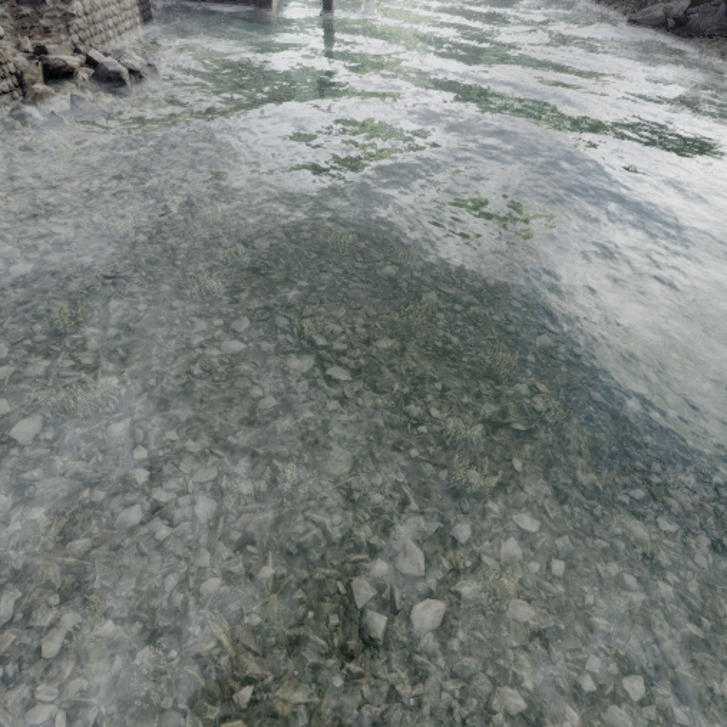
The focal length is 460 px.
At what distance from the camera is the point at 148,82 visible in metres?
10.0

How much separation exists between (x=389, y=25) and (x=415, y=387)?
21307mm

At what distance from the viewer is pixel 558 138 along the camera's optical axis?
1156cm

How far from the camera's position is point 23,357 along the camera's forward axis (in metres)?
4.66

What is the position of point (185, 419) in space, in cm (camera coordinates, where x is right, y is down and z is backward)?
(-167, 53, -441)

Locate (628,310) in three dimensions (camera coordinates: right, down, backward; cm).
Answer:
(382, -76, -645)

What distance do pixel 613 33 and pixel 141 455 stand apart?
2640cm

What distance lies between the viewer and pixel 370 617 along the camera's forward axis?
3.32 meters

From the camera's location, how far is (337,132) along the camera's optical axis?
10.3 metres

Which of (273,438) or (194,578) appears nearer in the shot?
(194,578)

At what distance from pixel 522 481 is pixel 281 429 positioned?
92.1 inches

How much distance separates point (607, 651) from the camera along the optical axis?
3.31m

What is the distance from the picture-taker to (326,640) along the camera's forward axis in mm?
3208

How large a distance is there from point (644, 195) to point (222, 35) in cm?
1383

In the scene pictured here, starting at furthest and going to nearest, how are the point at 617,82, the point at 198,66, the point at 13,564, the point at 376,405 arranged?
1. the point at 617,82
2. the point at 198,66
3. the point at 376,405
4. the point at 13,564

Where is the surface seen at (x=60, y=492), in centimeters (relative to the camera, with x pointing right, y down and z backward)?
(-242, 104, -378)

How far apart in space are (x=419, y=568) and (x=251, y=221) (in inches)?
221

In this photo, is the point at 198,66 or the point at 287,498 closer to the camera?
the point at 287,498

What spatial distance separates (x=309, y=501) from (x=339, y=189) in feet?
19.9

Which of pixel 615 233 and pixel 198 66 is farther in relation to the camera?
pixel 198 66

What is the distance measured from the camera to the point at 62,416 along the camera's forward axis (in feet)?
14.0

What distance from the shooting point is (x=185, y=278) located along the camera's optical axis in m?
5.91

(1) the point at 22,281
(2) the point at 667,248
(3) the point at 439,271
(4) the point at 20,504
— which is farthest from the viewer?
(2) the point at 667,248
